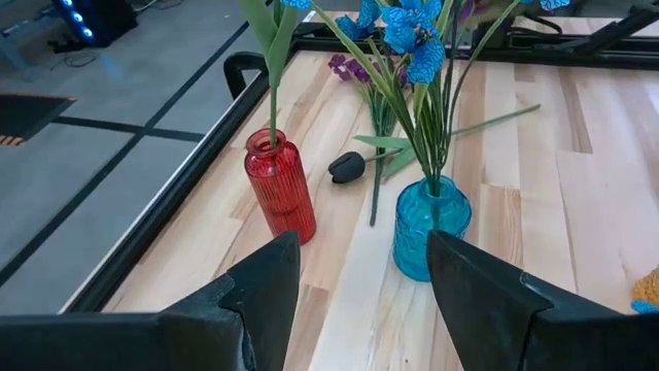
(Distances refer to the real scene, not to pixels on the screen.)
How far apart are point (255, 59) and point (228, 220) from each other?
0.32m

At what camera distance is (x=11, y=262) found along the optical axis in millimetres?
1491

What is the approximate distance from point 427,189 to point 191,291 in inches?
10.31

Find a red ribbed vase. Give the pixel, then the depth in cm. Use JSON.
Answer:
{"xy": [280, 186], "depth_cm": 30.2}

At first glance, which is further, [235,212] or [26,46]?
[26,46]

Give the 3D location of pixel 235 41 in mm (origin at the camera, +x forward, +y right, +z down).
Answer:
(2762, -813, -1223)

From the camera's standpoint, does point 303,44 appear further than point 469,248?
Yes

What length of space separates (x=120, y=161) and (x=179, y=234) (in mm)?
1813

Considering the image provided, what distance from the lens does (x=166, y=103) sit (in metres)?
2.23

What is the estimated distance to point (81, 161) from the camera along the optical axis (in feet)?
6.31

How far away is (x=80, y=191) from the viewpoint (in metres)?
1.75

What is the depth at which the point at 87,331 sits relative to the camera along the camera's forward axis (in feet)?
0.12

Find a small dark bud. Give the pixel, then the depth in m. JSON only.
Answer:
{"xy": [347, 166], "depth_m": 0.410}

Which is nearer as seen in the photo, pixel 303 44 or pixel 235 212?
pixel 235 212

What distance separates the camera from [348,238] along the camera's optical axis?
14.65 inches

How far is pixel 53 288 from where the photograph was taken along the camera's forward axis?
4.514 ft

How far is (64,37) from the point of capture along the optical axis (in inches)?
117.24

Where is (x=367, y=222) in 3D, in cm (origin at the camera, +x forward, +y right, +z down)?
(38.5, 3.9, 3.8)

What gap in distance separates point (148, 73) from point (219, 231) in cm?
266.5
